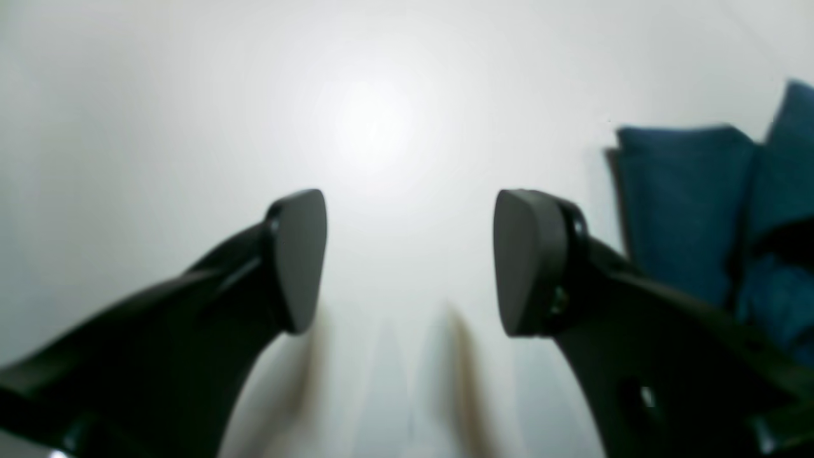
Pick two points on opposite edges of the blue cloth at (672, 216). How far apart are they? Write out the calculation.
Actual size ~ 5.8 cm
Opposite edges: (624, 216), (741, 216)
Size in pixels = 741 - 624 = 117 px
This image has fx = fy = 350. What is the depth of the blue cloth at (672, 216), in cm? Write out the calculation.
Depth = focal length * actual size / size in pixels = 350 * 5.8 / 117 = 17.4 cm
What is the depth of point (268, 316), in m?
0.09
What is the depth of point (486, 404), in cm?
15.6
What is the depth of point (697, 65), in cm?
21.2
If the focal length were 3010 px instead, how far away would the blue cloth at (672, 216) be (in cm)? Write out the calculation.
Depth = focal length * actual size / size in pixels = 3010 * 5.8 / 117 = 149.2 cm
